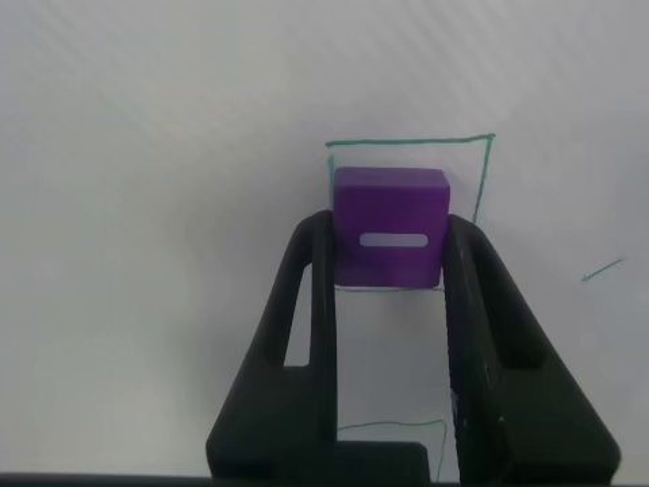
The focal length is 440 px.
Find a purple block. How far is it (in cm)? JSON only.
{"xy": [390, 198], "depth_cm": 10.8}
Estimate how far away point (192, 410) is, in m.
0.169
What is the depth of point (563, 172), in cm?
12.6
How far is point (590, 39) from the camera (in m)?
0.110
